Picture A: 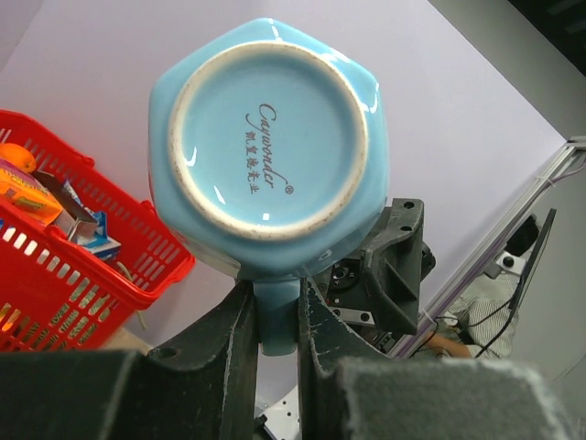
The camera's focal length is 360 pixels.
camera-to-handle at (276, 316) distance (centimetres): 11.6
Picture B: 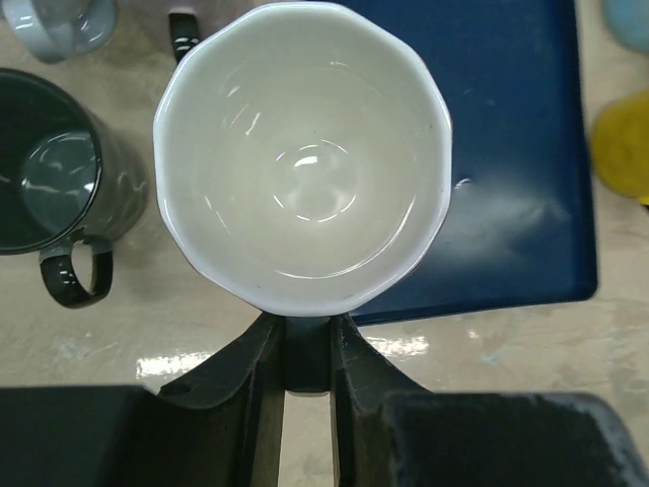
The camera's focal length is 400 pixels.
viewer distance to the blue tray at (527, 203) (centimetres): 31.8
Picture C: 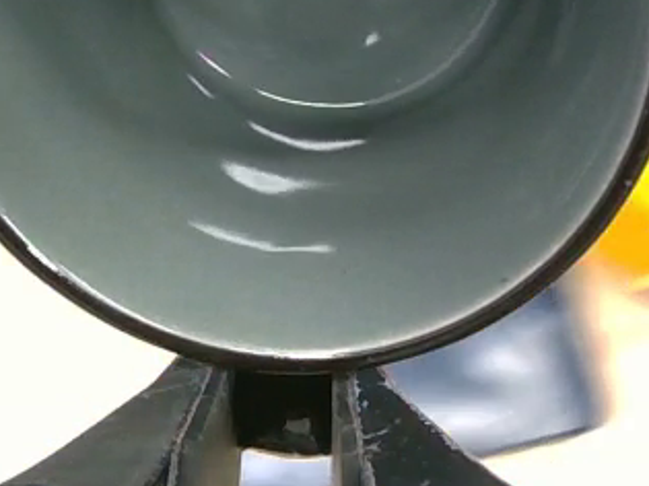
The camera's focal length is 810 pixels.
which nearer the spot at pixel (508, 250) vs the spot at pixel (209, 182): spot at pixel (508, 250)
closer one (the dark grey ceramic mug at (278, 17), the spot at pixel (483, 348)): dark grey ceramic mug at (278, 17)
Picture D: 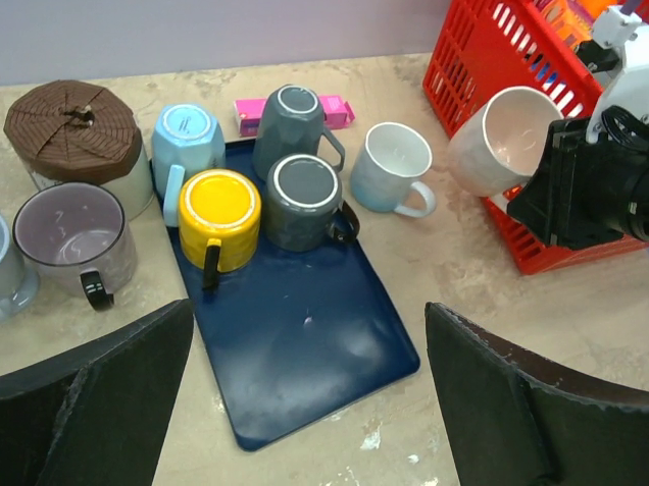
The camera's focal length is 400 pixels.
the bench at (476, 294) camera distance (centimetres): 52.0
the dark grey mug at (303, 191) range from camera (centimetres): 42.8
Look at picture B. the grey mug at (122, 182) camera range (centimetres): 22.6
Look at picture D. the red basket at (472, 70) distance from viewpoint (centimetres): 56.0
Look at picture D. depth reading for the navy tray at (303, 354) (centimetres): 43.1
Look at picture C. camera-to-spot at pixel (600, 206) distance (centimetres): 9.7
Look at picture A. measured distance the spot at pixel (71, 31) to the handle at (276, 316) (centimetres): 82.8
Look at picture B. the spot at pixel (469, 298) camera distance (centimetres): 31.2
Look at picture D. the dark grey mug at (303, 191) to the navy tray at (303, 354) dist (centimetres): 17.6
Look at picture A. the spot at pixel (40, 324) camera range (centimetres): 48.1
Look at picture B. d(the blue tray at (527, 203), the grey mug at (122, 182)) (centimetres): 29.4
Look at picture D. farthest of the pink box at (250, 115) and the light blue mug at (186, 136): pink box
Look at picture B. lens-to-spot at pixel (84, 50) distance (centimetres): 26.4
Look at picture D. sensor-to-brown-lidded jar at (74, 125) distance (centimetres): 37.9
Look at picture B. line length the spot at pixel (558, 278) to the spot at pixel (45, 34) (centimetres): 37.6
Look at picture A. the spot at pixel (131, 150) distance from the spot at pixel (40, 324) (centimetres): 38.7
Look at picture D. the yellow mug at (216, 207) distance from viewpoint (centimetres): 39.8
